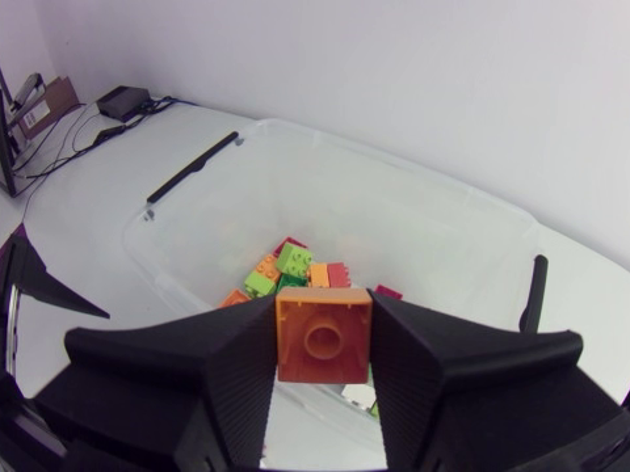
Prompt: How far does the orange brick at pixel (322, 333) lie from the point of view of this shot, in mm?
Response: From the viewpoint of this photo, the orange brick at pixel (322, 333) is 93 mm away.

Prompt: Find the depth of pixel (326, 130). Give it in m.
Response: The z-distance from the camera to pixel (326, 130) is 0.553 m.

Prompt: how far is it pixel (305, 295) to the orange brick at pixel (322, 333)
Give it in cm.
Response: The direct distance between pixel (305, 295) and the orange brick at pixel (322, 333) works out to 1.4 cm.

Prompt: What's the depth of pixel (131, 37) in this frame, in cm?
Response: The distance between the lens and pixel (131, 37) is 64.6 cm.

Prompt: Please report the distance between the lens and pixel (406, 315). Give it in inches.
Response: In this image, the depth of pixel (406, 315) is roughly 2.8 in.

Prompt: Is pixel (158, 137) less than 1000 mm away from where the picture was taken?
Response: Yes.

